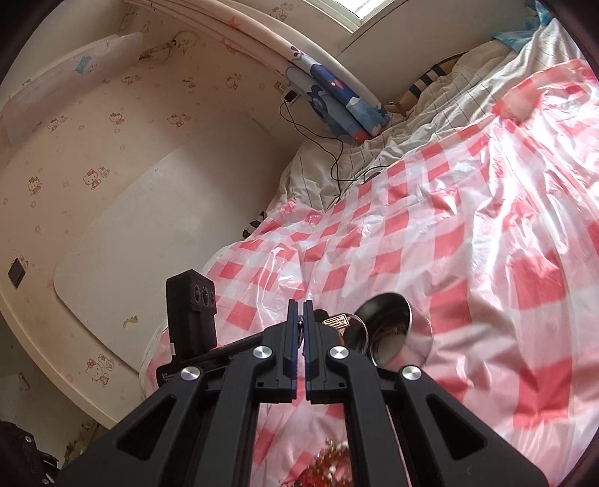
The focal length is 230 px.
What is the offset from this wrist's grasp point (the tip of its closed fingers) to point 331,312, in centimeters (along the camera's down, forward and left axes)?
(6.5, 24.5, -5.0)

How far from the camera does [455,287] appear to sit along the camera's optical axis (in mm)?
211

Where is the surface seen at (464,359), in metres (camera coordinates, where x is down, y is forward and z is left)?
(0.099, 0.153, -0.148)

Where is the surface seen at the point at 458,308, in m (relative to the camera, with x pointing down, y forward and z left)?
(0.058, 0.192, -0.162)

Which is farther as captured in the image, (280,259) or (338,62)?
(338,62)

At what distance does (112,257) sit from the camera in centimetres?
62.1

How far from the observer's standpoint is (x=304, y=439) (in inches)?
8.36

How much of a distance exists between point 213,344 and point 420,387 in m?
0.205

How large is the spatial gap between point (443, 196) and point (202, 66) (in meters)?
1.513

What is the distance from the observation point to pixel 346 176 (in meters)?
0.800

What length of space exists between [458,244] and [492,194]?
97mm

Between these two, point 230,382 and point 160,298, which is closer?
point 230,382

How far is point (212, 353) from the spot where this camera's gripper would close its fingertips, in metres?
0.090

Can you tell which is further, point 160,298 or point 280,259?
point 160,298

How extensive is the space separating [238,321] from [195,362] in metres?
0.320

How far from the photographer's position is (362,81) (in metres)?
0.786

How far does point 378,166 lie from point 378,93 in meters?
0.472

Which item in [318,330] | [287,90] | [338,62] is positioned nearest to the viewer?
[318,330]

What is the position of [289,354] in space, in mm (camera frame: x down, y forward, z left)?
(40, 83, 4)

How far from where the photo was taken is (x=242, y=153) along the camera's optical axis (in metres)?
1.078

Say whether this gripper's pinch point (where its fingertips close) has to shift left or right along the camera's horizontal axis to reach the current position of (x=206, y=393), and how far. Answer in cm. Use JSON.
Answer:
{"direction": "left", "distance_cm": 3.3}

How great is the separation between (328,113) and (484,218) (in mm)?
770

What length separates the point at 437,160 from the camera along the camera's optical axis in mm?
420

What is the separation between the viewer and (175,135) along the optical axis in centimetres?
89.0

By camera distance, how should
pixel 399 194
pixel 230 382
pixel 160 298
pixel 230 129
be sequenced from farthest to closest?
pixel 230 129
pixel 160 298
pixel 399 194
pixel 230 382

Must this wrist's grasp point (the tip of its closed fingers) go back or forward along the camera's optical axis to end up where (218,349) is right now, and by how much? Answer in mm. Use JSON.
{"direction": "forward", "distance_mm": 33}

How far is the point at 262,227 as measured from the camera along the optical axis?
733 millimetres
